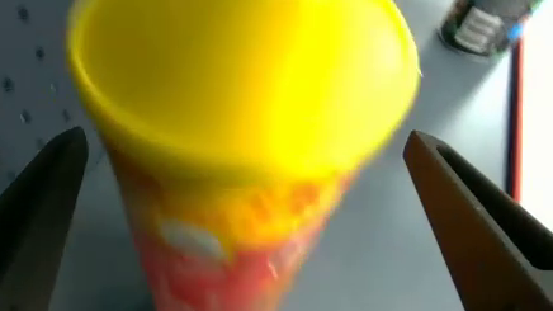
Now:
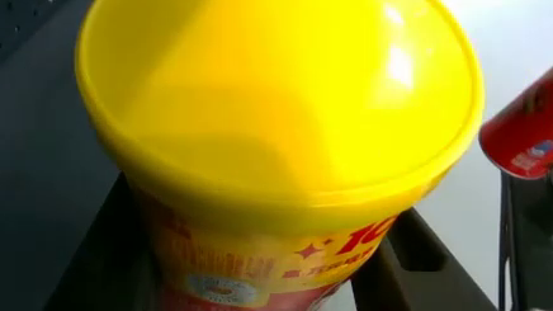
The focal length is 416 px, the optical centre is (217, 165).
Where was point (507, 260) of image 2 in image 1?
out of view
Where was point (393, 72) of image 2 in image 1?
moved
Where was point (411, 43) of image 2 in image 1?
moved
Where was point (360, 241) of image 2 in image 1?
on the gripper
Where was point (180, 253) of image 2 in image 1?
on the gripper
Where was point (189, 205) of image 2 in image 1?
on the gripper
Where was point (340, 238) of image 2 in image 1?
on the gripper
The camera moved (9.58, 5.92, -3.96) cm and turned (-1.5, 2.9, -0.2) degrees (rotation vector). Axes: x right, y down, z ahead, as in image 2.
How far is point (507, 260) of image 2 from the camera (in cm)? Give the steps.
Match in image 1: out of view, so can't triangulate
Depth by eye: about 43.3 cm
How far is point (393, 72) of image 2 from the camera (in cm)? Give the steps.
Match in image 1: it moved, so can't triangulate
Depth by eye: about 6.7 cm
